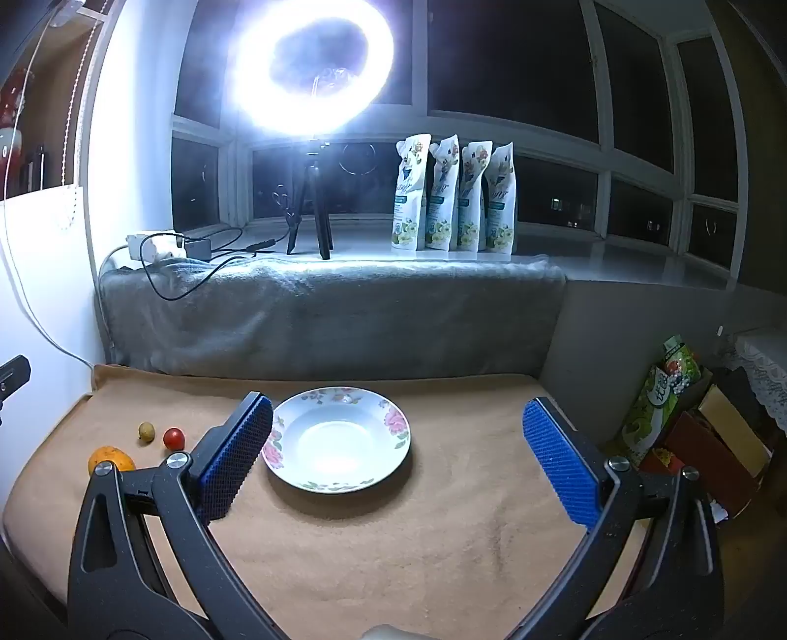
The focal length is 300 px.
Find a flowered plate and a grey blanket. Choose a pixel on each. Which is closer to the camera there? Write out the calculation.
Flowered plate: at (334, 438), depth ≈ 35.2 cm
Grey blanket: at (266, 318), depth ≈ 39.2 cm
Comparison: 35.2 < 39.2
Closer: flowered plate
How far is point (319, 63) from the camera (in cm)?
39.3
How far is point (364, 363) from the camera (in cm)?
44.1
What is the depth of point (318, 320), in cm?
40.4
